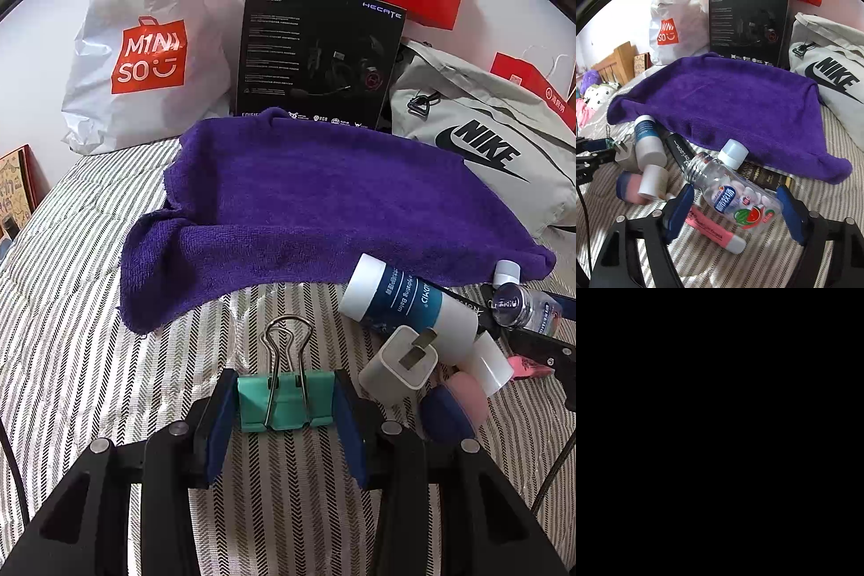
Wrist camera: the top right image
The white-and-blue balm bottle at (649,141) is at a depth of 14 cm.
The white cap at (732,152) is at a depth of 12 cm.
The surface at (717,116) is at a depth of 19 cm.
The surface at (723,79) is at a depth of 26 cm.
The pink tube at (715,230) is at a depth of 10 cm.
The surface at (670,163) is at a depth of 16 cm.
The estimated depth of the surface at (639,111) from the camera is 18 cm.
